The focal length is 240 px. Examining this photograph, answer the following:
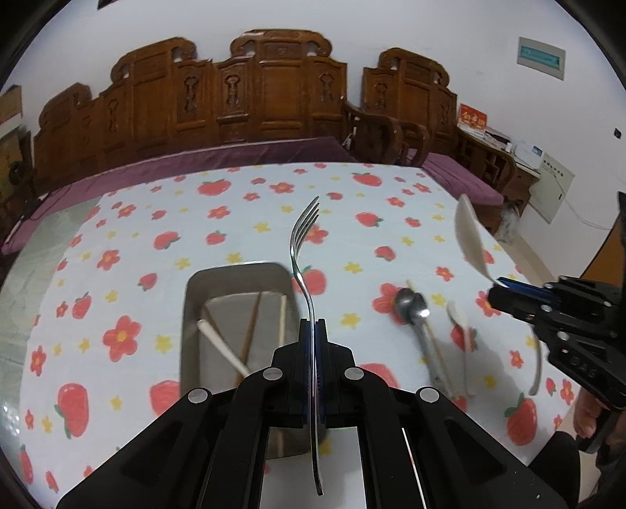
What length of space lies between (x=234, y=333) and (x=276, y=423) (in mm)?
219

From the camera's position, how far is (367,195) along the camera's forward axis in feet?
1.74

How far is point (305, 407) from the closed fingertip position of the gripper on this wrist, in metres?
0.06

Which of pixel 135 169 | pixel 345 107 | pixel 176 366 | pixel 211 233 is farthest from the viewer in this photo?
pixel 345 107

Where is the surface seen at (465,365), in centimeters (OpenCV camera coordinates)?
(20.4, 13.1, 25.4)

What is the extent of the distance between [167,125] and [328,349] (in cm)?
135.2

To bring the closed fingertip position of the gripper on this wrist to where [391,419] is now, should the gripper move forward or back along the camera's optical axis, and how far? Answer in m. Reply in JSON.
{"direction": "back", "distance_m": 0.074}

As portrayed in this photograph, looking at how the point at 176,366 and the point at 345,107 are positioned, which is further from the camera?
the point at 345,107

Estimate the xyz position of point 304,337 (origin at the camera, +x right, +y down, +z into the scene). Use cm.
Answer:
(-0.4, 3.3, 10.8)

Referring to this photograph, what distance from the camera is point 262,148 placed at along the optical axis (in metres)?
1.00

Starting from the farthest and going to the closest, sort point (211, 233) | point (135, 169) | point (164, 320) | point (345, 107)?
1. point (345, 107)
2. point (135, 169)
3. point (211, 233)
4. point (164, 320)

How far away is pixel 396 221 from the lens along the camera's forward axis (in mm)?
466

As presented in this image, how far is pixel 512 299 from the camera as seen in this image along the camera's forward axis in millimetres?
123

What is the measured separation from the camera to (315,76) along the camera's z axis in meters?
0.97

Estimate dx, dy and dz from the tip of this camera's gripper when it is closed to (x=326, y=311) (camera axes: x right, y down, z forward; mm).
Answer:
(18, 24, 174)

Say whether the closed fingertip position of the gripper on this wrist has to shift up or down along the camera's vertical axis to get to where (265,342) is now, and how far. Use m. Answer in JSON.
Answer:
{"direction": "down", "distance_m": 0.052}

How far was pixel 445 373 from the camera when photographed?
246mm

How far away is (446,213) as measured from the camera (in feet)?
1.70

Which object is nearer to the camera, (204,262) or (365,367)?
(365,367)

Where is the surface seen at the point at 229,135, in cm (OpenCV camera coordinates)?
(-42.4, -66.5, 104.6)

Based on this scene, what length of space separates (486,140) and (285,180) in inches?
64.13

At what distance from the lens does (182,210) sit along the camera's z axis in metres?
0.44

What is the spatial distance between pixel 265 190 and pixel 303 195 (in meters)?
0.09

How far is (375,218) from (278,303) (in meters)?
0.27

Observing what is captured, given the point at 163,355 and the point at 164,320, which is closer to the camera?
the point at 163,355

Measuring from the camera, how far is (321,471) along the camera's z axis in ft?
0.56

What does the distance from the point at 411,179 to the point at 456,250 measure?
0.31 metres
